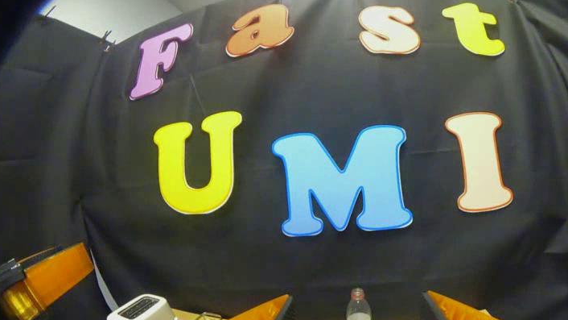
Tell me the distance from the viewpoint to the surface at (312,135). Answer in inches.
27.2
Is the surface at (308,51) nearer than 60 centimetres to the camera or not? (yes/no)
no
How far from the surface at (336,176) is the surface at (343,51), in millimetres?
412
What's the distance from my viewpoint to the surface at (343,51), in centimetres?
68.1
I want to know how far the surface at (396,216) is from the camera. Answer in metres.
0.608
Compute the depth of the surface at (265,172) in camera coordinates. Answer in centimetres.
72.5
